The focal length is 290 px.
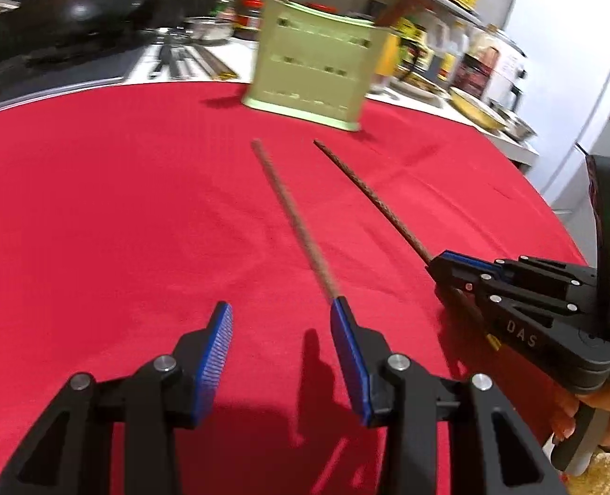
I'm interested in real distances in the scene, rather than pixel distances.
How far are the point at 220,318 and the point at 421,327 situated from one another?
0.13 m

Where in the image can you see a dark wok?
(91, 11)

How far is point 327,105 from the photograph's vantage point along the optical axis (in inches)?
11.73

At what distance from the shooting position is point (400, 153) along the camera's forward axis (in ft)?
1.04

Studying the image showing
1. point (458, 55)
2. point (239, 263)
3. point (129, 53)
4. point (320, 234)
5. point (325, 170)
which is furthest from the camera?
point (458, 55)

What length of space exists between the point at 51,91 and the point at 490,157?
71.7 cm

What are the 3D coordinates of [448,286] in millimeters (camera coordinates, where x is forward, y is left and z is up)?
(199, -109, -30)

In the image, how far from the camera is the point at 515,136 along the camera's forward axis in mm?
662

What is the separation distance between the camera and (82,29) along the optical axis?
27.2cm

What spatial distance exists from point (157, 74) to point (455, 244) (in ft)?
1.43

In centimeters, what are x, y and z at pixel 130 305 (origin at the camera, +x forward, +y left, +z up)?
(13.0, 9.1, -3.1)

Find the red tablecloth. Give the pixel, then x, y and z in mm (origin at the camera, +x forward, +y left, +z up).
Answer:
(91, 214), at (155, 142, 22)

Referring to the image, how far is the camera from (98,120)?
0.725 ft

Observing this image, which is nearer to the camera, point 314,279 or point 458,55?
point 314,279

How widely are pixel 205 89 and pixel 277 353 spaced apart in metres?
0.32

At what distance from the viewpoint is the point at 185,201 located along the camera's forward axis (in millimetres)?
185

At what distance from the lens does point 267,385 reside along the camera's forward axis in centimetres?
12.7

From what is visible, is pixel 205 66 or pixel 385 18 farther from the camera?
pixel 205 66

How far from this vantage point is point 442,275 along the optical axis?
0.19 metres
